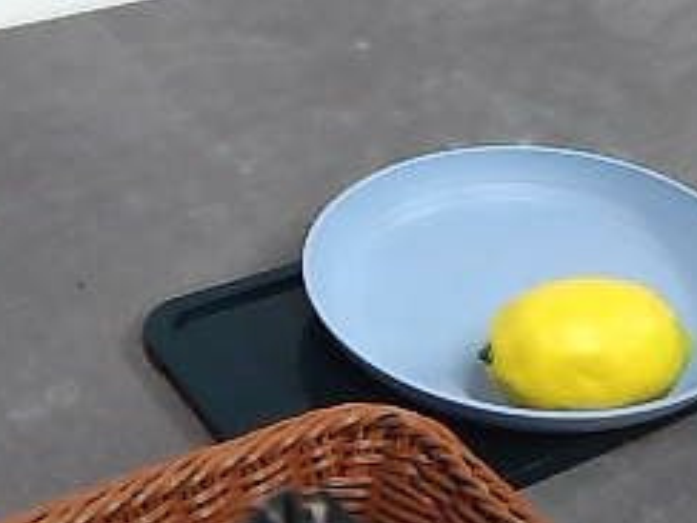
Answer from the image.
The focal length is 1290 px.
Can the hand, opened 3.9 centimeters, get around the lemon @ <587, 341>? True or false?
false
